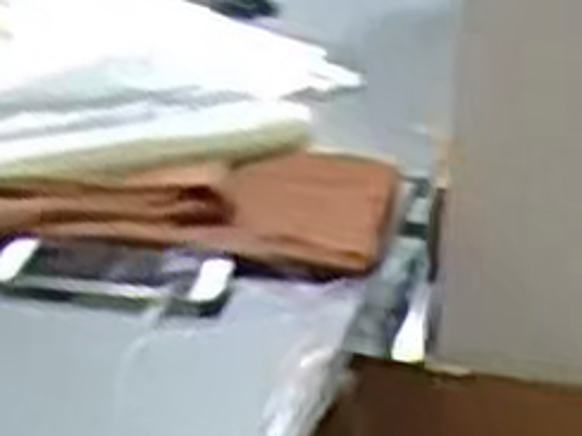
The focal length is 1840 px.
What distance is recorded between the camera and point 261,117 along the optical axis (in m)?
1.19

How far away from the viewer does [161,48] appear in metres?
1.45

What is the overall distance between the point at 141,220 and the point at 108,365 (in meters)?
0.16

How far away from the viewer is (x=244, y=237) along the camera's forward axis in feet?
3.53

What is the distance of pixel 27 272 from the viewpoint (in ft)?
3.31

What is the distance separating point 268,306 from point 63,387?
0.454 ft

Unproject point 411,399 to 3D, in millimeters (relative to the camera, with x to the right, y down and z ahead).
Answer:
(79, 119, 1199)

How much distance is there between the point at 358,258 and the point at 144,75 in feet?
1.48

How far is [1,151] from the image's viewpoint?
1.13 m

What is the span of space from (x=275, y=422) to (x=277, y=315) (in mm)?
110

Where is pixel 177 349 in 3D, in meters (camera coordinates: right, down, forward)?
(-0.059, 0.068, 0.951)

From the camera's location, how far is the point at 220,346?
95.4 centimetres

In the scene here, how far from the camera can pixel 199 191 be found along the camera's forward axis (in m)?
1.11

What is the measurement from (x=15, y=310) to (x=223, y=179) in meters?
0.19

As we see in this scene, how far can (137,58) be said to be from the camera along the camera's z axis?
1449mm

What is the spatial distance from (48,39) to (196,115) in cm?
29.1

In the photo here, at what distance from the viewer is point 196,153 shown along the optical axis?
1.17 meters

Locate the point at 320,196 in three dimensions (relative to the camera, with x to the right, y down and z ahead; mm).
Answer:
(18, -13, 1129)
